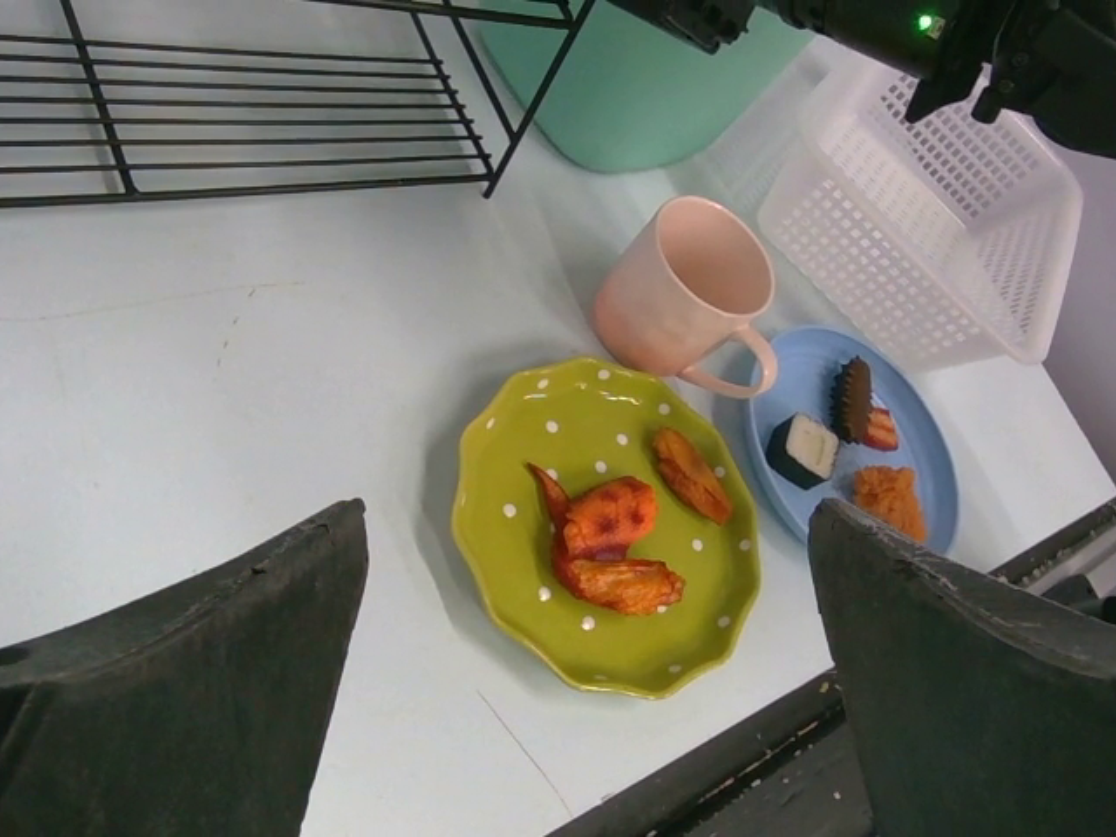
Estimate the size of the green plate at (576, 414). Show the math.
Real size ≈ 18.9 cm
Edge pixels: (481, 415), (735, 640)
Apparent size = √((735 − 481)² + (640 − 415)²) = 339 px
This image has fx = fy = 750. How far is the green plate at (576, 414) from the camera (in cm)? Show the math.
Depth = focal length × real size / apparent size = 750 × 18.9 / 339 = 41.8 cm
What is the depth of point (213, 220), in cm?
40.1
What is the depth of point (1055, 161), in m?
0.743
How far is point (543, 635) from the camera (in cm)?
38.0
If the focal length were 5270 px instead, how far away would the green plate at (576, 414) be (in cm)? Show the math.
Depth = focal length × real size / apparent size = 5270 × 18.9 / 339 = 293.8 cm
